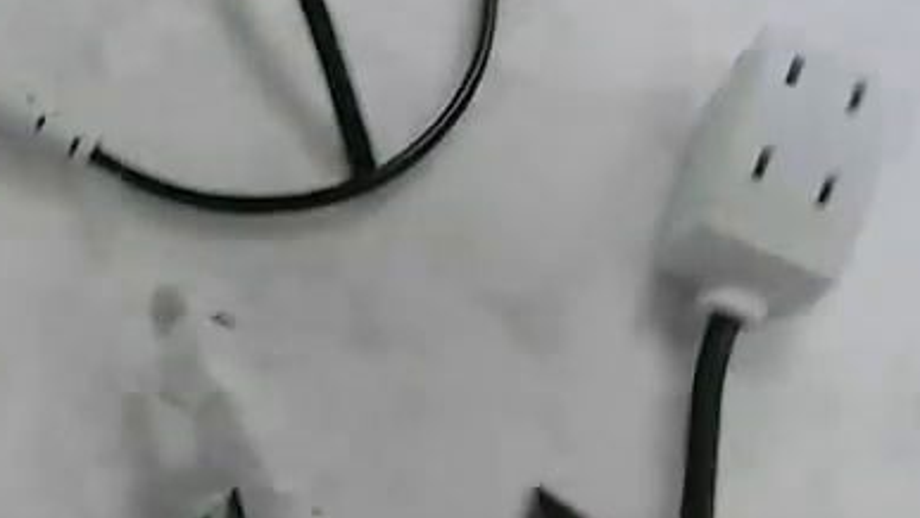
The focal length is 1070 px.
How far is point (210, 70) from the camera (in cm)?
21.6
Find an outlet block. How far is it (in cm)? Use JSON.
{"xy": [773, 177], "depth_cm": 18.9}
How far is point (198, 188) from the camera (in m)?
0.202
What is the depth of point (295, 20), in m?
0.222
